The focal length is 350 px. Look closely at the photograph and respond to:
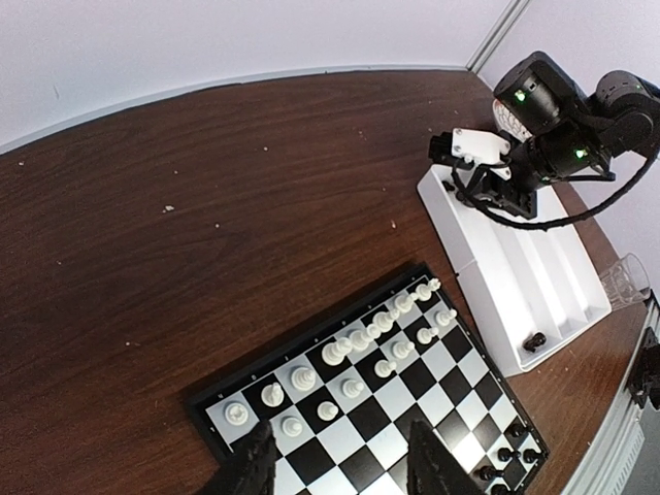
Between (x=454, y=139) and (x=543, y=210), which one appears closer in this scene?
(x=454, y=139)

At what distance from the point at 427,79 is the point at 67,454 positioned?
2.544 feet

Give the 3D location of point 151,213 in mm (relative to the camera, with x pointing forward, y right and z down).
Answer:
(313, -189, -45)

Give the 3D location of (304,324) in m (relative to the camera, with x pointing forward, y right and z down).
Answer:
(0.317, -0.032, 0.061)

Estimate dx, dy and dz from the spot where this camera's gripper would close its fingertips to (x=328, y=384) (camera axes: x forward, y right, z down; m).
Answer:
(0.188, -0.010, 0.053)

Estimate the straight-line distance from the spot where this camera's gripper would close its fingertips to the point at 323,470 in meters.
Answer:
0.194

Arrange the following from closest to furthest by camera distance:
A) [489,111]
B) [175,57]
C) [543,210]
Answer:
[175,57] → [543,210] → [489,111]

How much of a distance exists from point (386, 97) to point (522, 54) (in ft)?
1.459

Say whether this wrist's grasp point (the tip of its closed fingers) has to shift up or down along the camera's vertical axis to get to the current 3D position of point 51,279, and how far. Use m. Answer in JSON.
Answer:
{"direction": "up", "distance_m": 0.033}

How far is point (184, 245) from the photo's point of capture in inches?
12.26

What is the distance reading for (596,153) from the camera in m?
0.261

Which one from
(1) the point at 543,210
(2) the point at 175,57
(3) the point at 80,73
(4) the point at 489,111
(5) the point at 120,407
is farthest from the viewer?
(4) the point at 489,111

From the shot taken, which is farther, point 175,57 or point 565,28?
point 565,28

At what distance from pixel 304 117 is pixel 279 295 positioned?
0.848 ft

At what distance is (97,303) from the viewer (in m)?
0.258

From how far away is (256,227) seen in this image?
1.134ft

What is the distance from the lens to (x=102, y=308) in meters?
0.258

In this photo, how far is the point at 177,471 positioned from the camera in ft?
0.729

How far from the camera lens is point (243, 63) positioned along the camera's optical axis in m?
0.446

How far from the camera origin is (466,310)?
15.12 inches

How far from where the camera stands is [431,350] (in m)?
0.327

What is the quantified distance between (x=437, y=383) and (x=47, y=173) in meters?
0.476

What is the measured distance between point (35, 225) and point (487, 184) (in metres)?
0.503

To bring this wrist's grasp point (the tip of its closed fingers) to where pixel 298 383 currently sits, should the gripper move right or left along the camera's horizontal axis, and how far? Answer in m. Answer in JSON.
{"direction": "left", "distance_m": 0.034}

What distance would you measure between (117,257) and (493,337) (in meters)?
0.396

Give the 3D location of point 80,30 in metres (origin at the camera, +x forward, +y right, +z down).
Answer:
(0.256, -0.290, -0.256)

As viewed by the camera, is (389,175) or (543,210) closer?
(389,175)
